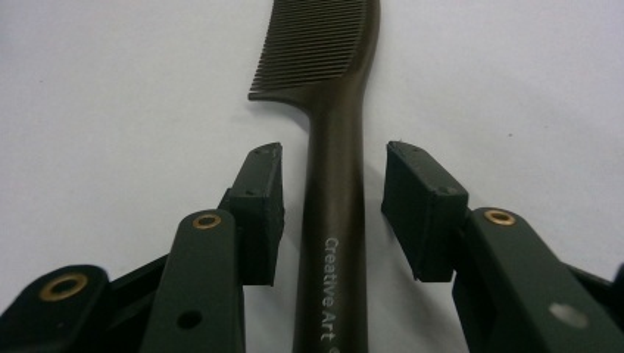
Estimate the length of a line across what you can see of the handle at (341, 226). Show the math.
Physical size ≈ 1.5 cm
Endpoints: (303, 226), (362, 226)
Apparent size = 362 - 303 = 59 px
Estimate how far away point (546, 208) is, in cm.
10.1
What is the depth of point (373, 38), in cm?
12.6
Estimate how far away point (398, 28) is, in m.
0.146
